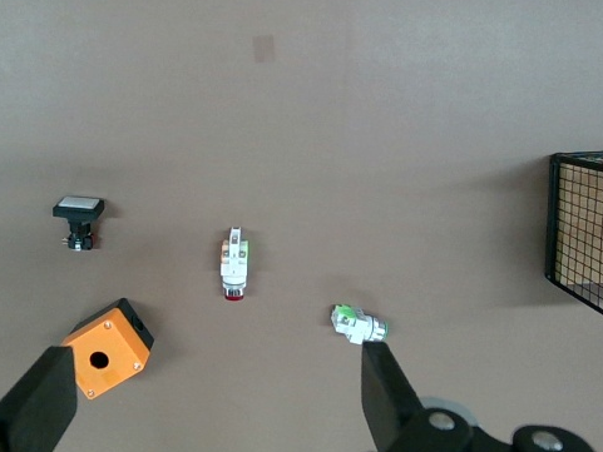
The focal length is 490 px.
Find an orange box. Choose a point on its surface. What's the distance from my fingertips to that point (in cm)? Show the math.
Where the fingertips would meet: pixel (221, 355), depth ≈ 16.4 cm
Orange box: pixel (110, 342), depth ≈ 53.4 cm
Forward = object depth - fingertip depth = 53.4 - 16.4 = 37.0 cm
Right of the fingertips ≈ -14.5 cm
Down from the fingertips ≈ 12.6 cm
Total distance = √(forward² + right² + down²) = √(37.0² + (-14.5)² + 12.6²) = 41.7 cm
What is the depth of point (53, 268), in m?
0.590
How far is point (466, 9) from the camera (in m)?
0.536
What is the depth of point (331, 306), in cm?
59.6
